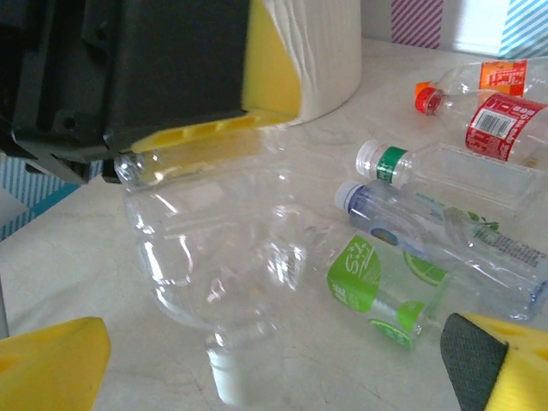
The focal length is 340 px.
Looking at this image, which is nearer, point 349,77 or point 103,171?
point 103,171

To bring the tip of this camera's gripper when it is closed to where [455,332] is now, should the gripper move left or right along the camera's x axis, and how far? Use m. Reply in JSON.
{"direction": "right", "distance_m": 0.046}

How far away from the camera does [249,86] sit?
0.10 metres

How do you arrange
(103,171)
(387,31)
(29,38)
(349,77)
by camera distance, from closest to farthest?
(29,38)
(103,171)
(349,77)
(387,31)

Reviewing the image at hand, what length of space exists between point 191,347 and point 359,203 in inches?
8.23

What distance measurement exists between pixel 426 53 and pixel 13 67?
1.879ft

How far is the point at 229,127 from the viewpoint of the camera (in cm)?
10.3

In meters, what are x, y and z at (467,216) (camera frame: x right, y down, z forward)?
(0.163, 0.008, 0.277)

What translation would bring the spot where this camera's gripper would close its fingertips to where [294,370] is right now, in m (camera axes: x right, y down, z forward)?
(0.019, 0.100, 0.183)

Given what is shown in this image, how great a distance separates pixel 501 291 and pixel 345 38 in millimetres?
348

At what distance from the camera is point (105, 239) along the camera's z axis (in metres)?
0.46

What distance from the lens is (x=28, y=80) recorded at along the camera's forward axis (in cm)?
8.4

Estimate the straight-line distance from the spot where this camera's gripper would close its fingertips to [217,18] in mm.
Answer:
89

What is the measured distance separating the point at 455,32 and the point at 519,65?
17.5 cm

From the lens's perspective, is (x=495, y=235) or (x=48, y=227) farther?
(x=48, y=227)

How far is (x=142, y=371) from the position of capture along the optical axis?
0.31 metres

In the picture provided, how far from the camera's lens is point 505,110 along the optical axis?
314mm

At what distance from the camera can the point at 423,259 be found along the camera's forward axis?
26.9cm

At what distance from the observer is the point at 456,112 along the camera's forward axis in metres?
0.36

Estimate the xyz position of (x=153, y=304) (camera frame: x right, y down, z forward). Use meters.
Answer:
(-0.125, 0.105, 0.361)

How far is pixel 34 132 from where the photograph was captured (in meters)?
0.08

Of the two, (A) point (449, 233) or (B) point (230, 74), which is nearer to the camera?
(B) point (230, 74)

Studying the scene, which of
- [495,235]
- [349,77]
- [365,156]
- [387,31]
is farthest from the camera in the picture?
[387,31]

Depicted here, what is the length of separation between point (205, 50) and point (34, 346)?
0.273ft

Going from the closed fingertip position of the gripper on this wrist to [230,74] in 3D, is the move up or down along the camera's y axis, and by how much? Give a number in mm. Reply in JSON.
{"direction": "up", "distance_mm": 72}

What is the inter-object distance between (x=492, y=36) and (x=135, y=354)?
595 millimetres

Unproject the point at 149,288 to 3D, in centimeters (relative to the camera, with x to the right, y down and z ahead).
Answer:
(-13.5, 9.2, 37.6)
